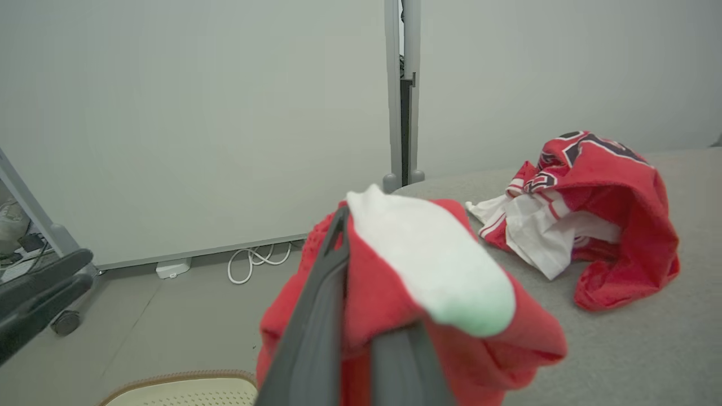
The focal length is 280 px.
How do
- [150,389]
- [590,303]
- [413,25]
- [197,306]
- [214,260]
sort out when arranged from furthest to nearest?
[214,260]
[197,306]
[413,25]
[150,389]
[590,303]

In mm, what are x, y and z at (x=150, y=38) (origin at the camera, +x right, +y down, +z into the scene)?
(-426, -336, 544)

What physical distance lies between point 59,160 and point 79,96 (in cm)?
18.6

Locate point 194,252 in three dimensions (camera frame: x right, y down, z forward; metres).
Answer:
(-0.496, 0.155, 0.830)

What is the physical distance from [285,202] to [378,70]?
423mm

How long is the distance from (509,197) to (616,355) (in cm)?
19.1

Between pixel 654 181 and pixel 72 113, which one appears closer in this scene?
pixel 654 181

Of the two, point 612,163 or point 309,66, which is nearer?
point 612,163

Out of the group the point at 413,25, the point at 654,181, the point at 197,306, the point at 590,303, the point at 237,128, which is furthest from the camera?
the point at 197,306

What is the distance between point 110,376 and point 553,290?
34.53 inches

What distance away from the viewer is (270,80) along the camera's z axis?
61.4 cm

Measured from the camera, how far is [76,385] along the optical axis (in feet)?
1.893

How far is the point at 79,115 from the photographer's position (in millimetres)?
596

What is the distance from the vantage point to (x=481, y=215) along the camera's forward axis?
36.5cm

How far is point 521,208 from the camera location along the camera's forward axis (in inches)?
11.53

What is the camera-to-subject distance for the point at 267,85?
0.619m

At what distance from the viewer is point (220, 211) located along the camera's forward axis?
0.767 m

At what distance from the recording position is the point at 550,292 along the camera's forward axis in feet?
0.842

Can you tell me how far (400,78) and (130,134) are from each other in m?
0.655

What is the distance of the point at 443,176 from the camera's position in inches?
31.45

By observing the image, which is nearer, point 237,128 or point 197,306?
point 237,128

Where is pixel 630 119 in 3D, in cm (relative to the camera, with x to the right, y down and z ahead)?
(78.3, -23.8, 74.8)

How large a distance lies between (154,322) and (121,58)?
0.641 meters
